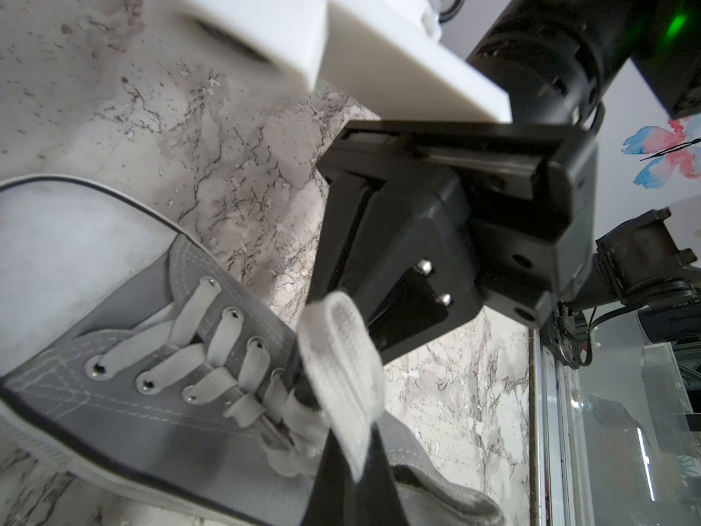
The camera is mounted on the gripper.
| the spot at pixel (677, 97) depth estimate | 117 millimeters |
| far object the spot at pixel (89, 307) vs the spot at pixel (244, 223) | the spot at pixel (244, 223) |
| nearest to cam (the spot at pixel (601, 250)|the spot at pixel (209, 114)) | the spot at pixel (209, 114) |
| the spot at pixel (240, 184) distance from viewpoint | 203 millimeters |
